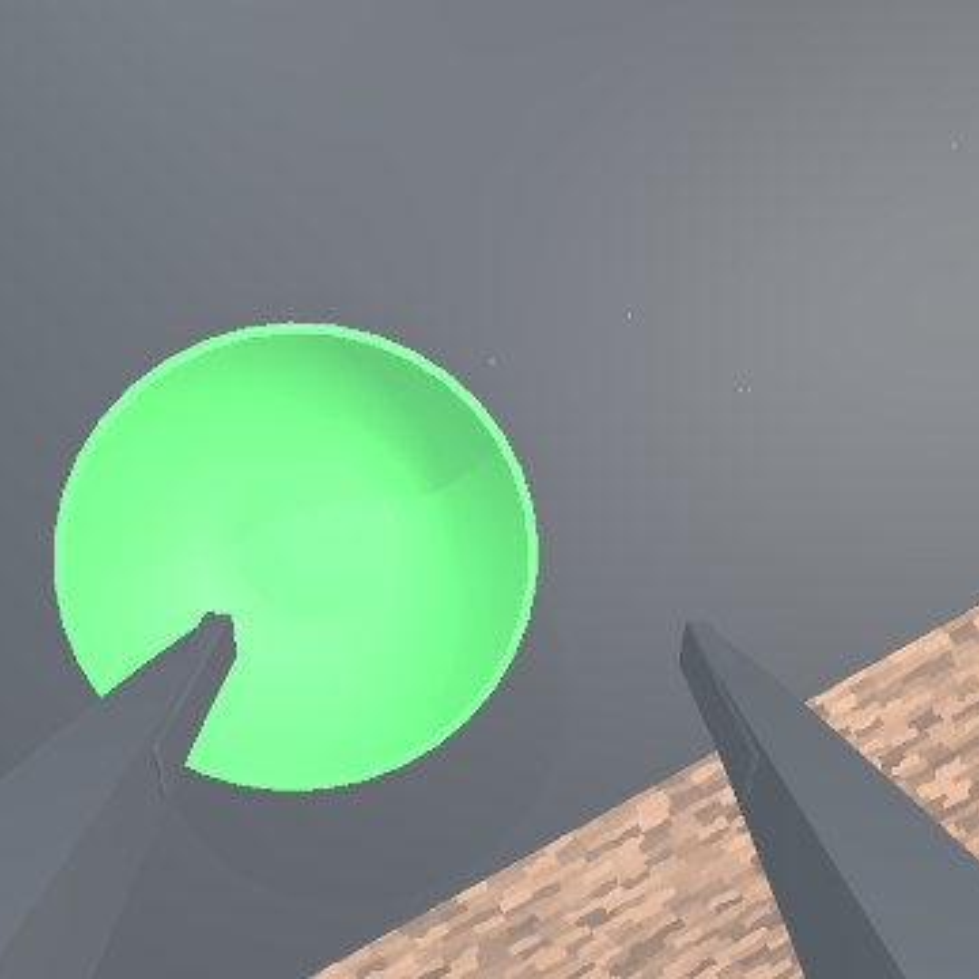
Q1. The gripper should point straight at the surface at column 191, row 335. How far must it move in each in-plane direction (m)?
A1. 0.101 meters to the left / 0.040 meters up

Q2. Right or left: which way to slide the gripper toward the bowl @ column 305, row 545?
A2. left

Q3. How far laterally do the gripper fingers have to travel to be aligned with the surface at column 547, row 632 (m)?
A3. 0.035 meters to the right

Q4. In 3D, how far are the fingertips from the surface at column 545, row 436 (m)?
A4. 0.146 meters

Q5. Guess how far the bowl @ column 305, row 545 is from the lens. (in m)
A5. 0.267 meters

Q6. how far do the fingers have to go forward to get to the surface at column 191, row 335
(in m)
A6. 0.135 meters

